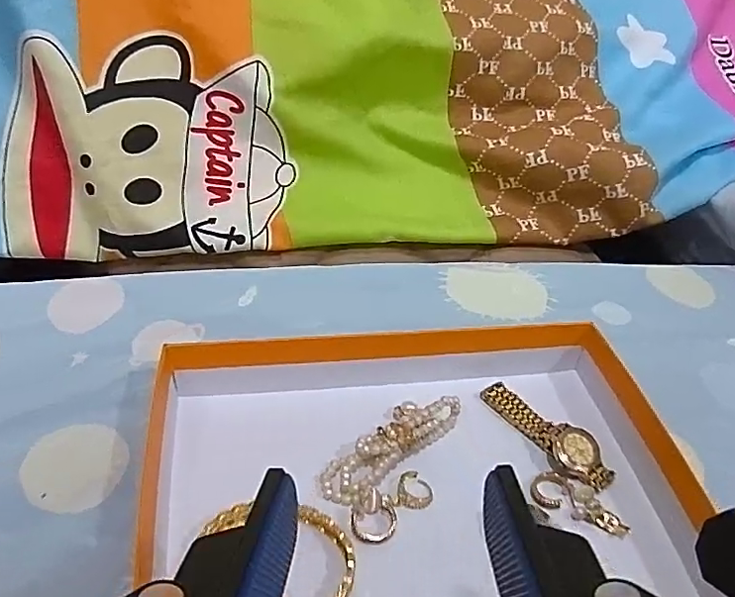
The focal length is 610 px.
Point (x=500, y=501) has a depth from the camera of 11.0 centimeters.
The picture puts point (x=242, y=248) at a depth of 40.8 centimeters.
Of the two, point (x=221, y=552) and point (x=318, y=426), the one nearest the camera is point (x=221, y=552).
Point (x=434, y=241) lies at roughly 43.5 centimeters from the camera.
